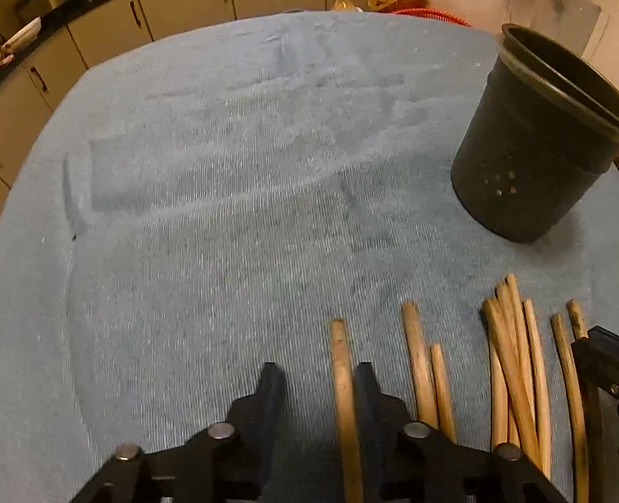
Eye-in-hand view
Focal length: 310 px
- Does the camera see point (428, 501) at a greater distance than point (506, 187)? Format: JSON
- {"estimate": false}
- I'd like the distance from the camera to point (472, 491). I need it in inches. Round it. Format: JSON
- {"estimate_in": 2}
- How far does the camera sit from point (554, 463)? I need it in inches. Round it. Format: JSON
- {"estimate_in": 4}
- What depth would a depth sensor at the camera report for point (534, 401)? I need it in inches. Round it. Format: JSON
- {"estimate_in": 4}
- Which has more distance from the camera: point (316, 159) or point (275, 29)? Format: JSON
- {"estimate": "point (275, 29)"}
